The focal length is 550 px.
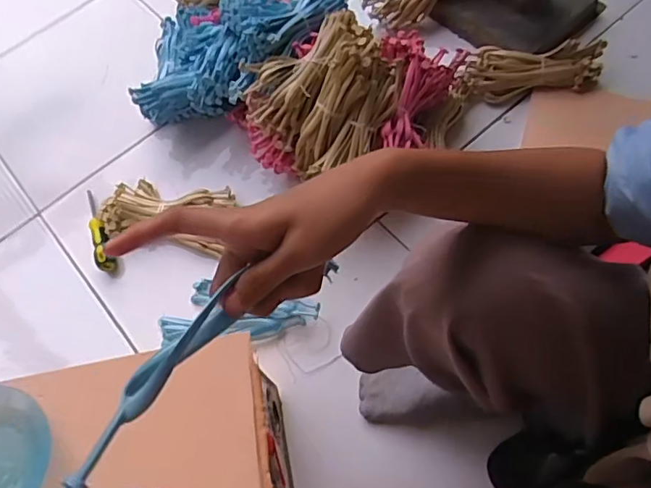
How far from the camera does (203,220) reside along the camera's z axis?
29.3cm

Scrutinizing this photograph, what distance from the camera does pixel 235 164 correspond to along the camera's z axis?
1.021 m

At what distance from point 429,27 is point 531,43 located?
7.03 inches

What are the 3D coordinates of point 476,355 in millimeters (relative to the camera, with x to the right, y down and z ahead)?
(104, 77, 375)

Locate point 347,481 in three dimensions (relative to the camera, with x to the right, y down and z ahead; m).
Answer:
(0.028, 0.304, 0.701)

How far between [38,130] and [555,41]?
1112 millimetres

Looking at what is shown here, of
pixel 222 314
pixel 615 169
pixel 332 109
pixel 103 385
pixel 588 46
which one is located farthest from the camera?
pixel 588 46

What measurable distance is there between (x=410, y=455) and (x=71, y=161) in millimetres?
1085

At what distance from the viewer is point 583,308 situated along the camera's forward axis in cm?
36.2

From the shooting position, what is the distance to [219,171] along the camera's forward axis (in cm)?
101.4

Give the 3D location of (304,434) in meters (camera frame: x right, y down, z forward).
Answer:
(-0.028, 0.252, 0.726)

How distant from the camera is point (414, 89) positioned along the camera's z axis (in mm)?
794

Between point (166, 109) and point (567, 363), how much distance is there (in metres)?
0.715

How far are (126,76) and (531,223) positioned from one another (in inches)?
41.95

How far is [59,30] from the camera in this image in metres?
1.107

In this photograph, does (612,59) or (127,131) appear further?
(127,131)

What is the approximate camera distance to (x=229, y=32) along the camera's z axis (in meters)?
0.851

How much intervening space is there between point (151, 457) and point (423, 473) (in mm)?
355

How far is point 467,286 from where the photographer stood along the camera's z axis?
0.352m

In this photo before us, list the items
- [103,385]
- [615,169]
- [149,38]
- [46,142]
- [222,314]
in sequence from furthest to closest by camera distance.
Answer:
1. [46,142]
2. [149,38]
3. [103,385]
4. [615,169]
5. [222,314]

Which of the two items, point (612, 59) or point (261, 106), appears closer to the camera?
point (261, 106)

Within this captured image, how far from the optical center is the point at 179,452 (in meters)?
0.511

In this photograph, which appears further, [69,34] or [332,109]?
[69,34]
